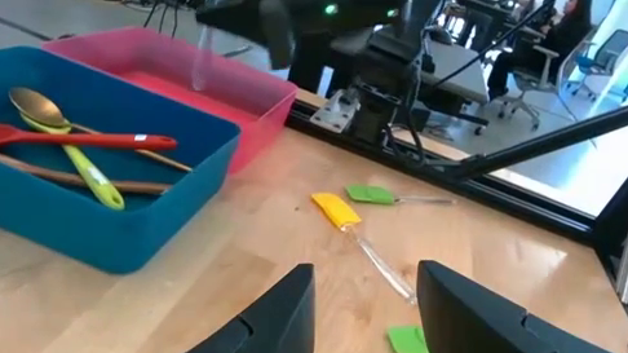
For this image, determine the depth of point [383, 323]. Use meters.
The camera is 0.337 m from point [383, 323].
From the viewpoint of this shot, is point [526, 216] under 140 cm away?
Yes
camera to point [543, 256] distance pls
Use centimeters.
50.2 cm from the camera.
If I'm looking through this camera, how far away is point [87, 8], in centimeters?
352.4 cm from the camera.
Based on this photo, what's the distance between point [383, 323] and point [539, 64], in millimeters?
About 4090 mm, straight-line.
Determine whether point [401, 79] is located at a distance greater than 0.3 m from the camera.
Yes
